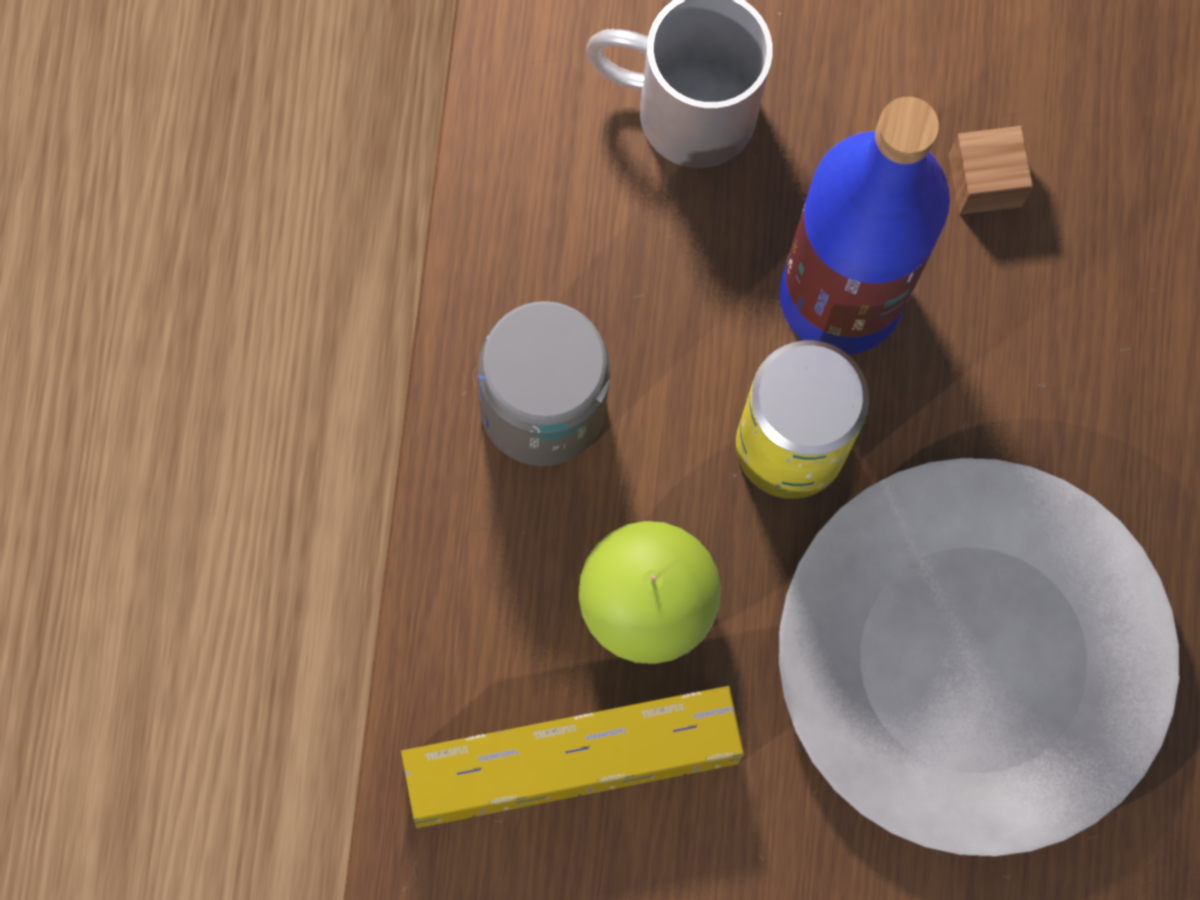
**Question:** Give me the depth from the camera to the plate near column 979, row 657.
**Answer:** 1.69 meters

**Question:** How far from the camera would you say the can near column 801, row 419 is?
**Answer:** 1.60 meters

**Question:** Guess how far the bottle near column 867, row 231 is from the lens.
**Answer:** 1.53 meters

